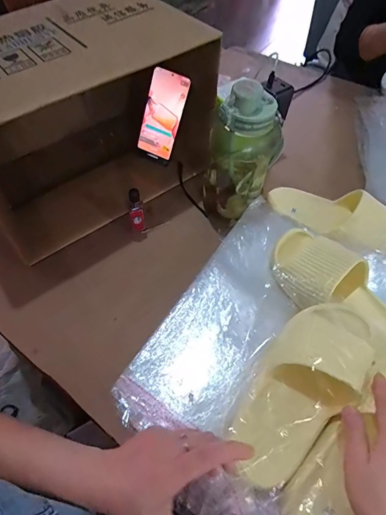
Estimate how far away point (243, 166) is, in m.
0.468
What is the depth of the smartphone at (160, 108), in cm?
60.3
